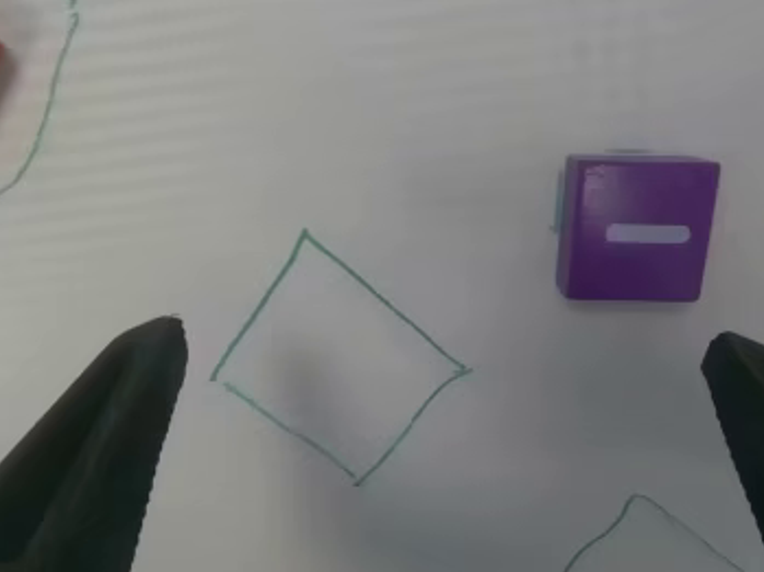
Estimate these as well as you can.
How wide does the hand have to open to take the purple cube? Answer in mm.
Around 31 mm across.
